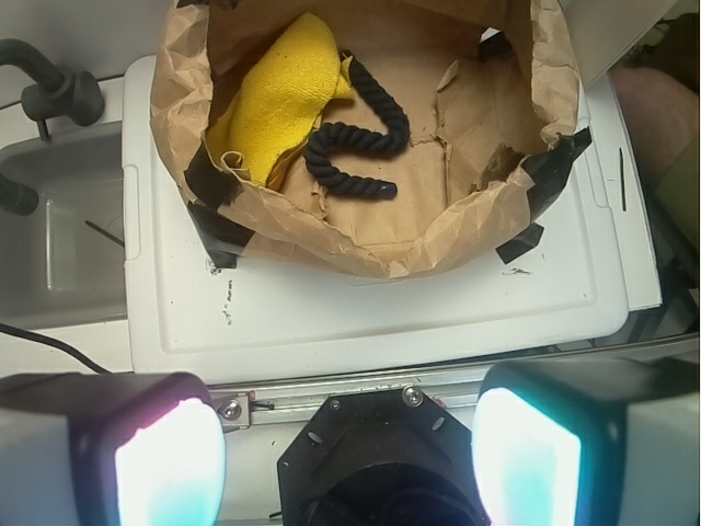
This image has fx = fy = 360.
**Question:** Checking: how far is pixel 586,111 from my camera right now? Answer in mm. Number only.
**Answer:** 313

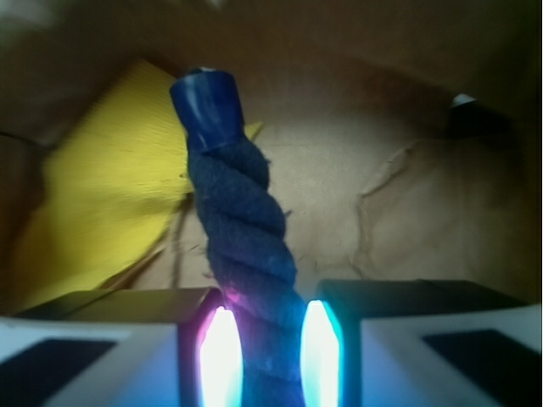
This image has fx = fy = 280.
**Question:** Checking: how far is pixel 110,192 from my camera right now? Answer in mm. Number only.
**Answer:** 136

